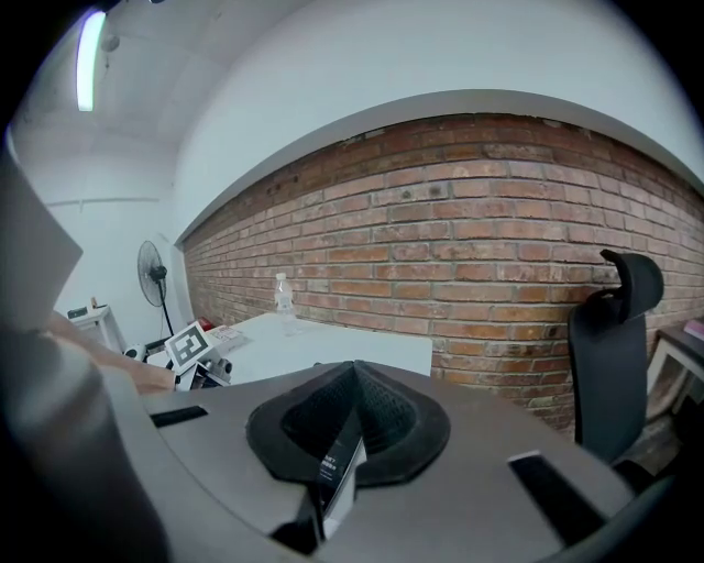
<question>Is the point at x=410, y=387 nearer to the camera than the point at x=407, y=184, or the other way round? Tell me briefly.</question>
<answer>The nearer one is the point at x=410, y=387.</answer>
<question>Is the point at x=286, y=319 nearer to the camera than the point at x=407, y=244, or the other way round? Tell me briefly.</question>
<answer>The nearer one is the point at x=407, y=244.</answer>
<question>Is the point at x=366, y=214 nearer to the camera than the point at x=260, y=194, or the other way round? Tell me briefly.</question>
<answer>The nearer one is the point at x=366, y=214.</answer>
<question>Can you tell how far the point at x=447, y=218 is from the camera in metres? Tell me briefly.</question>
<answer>The depth is 0.421 m.</answer>
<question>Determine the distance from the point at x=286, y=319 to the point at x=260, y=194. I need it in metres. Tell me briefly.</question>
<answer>Somewhere around 0.690 m.</answer>
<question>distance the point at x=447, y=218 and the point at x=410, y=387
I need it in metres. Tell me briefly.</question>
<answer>0.480 m</answer>
